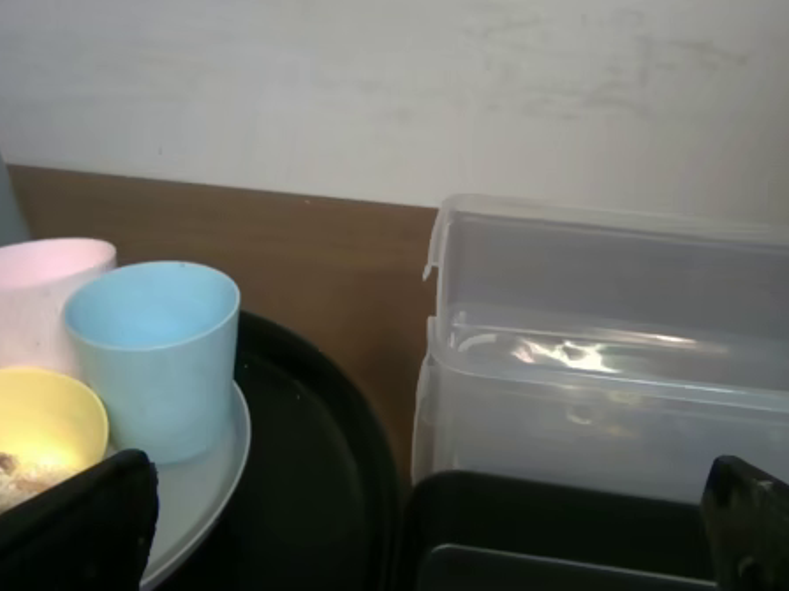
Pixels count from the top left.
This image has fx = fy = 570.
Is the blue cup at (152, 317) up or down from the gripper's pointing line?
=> Down.
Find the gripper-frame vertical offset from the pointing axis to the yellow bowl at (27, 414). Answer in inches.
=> Down by 4.1 in.
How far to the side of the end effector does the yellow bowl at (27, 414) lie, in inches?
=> Left by 7.6 in.
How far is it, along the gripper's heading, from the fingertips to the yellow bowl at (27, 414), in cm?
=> 14.5 cm.
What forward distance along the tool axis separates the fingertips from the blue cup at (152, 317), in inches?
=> 7.4 in.
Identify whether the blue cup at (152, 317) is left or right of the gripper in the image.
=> Left.
